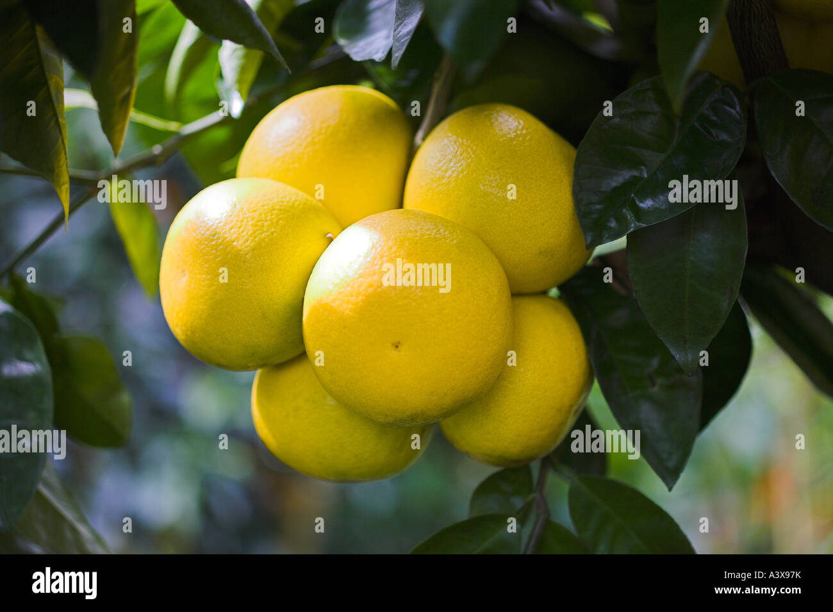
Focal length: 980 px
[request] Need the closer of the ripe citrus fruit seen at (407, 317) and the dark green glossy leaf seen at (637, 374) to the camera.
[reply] the ripe citrus fruit
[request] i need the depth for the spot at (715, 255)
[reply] 46.0 cm
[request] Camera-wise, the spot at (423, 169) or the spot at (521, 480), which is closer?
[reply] the spot at (423, 169)
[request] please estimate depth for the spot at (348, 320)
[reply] 44.5 cm
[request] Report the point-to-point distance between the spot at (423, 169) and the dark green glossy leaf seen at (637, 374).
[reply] 16.0 cm
